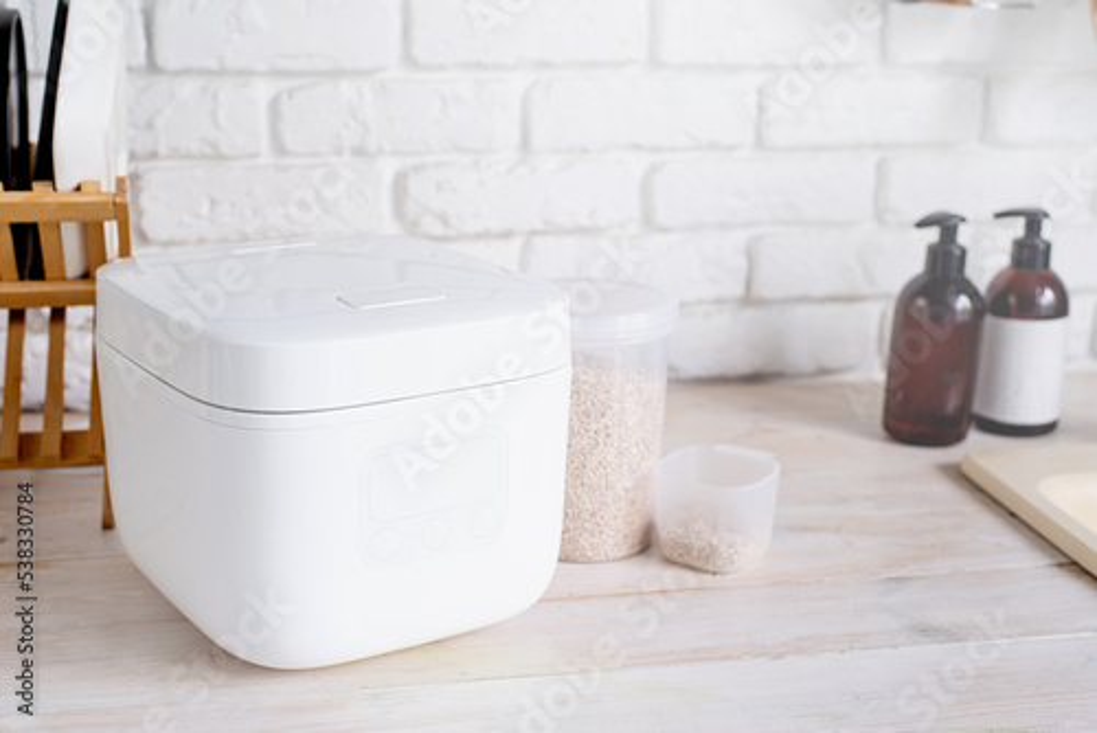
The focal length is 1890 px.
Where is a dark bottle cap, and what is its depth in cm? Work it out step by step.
Pixel: (944, 246)
Endpoints: (942, 211), (948, 275)
Apparent span = √((948 - 942)² + (275 - 211)²) = 64 px
Real span ≈ 5.2 cm
Depth = focal length · real span / apparent span = 1890 · 5.2 / 64 = 153.6 cm
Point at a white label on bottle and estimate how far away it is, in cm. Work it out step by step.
Pixel: (1021, 371)
Endpoints: (1010, 424), (1032, 321)
Apparent span = √((1032 - 1010)² + (424 - 321)²) = 105 px
Real span ≈ 8.9 cm
Depth = focal length · real span / apparent span = 1890 · 8.9 / 105 = 160.2 cm
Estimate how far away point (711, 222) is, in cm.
168.3
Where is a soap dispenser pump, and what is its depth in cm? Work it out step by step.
Pixel: (935, 345)
Endpoints: (924, 444), (951, 213)
Apparent span = √((951 - 924)² + (444 - 213)²) = 233 px
Real span ≈ 19.1 cm
Depth = focal length · real span / apparent span = 1890 · 19.1 / 233 = 154.9 cm
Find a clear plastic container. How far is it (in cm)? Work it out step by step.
Pixel: (615, 418)
Endpoints: (602, 560), (624, 284)
Apparent span = √((624 - 602)² + (560 - 284)²) = 277 px
Real span ≈ 19.7 cm
Depth = focal length · real span / apparent span = 1890 · 19.7 / 277 = 134.4 cm
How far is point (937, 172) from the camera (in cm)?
171.6
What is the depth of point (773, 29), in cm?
164.4
